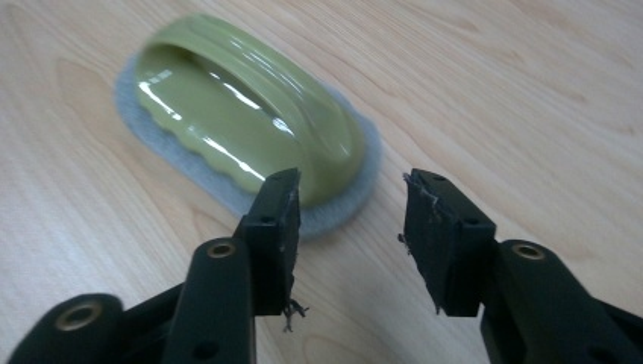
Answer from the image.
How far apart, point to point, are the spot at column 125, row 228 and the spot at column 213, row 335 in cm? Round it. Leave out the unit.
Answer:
12
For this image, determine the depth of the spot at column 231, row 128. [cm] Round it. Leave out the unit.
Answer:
14
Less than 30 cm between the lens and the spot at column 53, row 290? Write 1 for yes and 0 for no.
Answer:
1
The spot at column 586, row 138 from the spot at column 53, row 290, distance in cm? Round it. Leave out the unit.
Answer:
29
